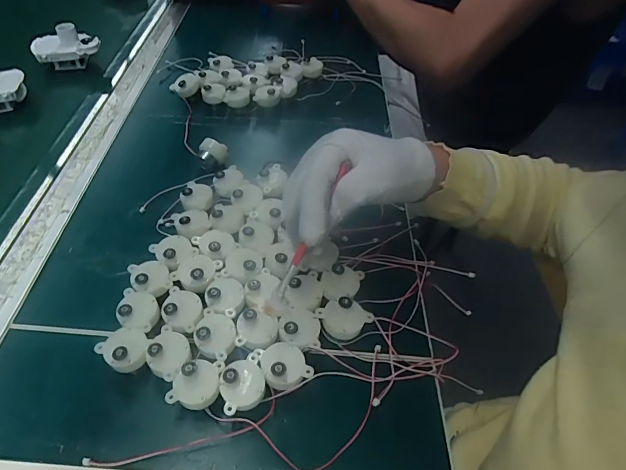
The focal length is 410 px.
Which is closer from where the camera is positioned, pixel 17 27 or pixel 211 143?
pixel 211 143

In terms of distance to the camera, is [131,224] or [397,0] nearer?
[131,224]

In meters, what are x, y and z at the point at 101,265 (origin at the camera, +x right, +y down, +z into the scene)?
(-0.199, 0.029, 0.365)

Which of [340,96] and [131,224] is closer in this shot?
[131,224]

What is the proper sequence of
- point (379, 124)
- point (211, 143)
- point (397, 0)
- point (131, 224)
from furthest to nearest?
point (397, 0) → point (379, 124) → point (211, 143) → point (131, 224)

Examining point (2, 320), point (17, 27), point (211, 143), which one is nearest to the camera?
point (2, 320)

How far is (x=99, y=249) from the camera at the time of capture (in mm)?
377

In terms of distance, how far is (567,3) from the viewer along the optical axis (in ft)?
2.14

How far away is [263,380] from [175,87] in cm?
41.5

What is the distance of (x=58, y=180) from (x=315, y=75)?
364 mm

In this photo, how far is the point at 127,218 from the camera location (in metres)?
0.41

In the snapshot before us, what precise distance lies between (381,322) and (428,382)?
0.183 ft

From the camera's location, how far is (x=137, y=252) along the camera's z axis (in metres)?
0.38

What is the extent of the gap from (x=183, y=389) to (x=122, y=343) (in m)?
0.06

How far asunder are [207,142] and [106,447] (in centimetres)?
31.0

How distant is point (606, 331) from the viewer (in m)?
0.25

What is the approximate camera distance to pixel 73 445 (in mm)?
265

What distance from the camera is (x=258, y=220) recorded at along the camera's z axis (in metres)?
0.38

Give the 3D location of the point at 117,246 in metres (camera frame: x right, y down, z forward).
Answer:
(-0.191, 0.011, 0.382)

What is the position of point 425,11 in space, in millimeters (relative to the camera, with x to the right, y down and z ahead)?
(158, -322, 617)

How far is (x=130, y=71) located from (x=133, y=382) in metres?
0.48

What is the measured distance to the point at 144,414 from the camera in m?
0.28

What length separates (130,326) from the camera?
30.3 centimetres
